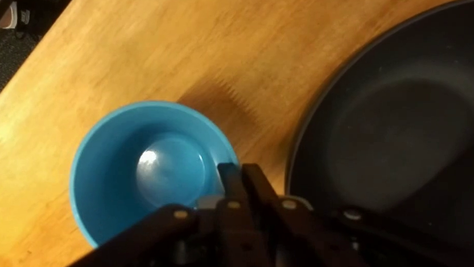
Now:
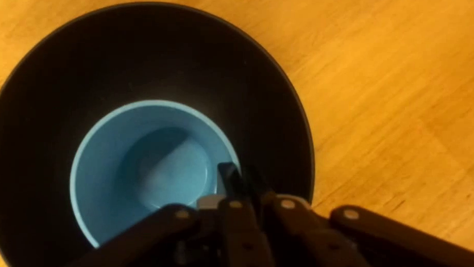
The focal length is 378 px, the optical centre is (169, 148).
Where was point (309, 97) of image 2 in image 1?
out of view
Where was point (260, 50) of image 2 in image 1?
out of view
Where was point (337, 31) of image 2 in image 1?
out of view
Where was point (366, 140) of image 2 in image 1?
out of view
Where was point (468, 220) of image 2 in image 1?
out of view
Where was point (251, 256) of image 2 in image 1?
on the gripper
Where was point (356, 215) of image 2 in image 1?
on the gripper
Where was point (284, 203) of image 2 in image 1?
on the gripper
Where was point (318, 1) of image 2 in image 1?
out of view
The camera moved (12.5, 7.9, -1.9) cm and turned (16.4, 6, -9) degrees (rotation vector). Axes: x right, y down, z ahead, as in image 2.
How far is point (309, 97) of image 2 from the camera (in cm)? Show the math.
Match in image 1: out of view, so can't triangulate
Depth ≈ 25.8 cm
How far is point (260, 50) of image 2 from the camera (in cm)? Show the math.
Match in image 1: out of view, so can't triangulate
Depth ≈ 19.1 cm
